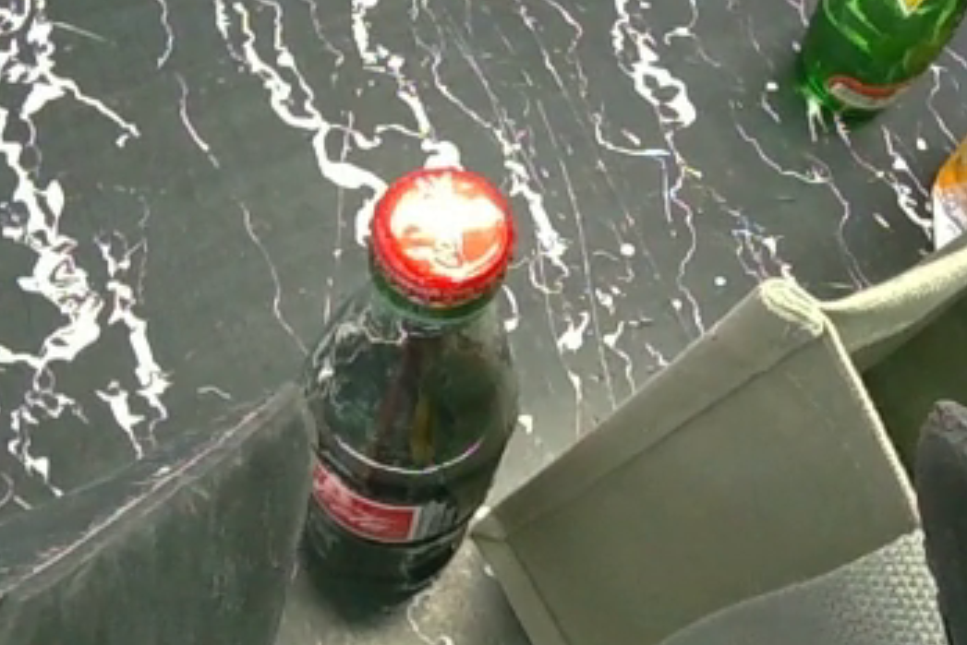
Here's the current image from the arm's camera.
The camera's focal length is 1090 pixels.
(1) How far ahead of the fingertips is the canvas bag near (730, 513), measured along the gripper's pointing direction? Answer in inches. Return JSON.
Solution: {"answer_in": 1.9}
(2) lateral offset of the canvas bag from the gripper fingers? Answer in inches. Return JSON. Positive means right.
Solution: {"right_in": 1.1}
(3) How far forward, along the gripper's axis, is the red-capped dark bottle from the tips of the jaws? Answer in inches. Return JSON.
Solution: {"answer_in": 2.5}
(4) How should I move, left or right, to get my gripper in line with the red-capped dark bottle? Return JSON.
Solution: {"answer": "left"}
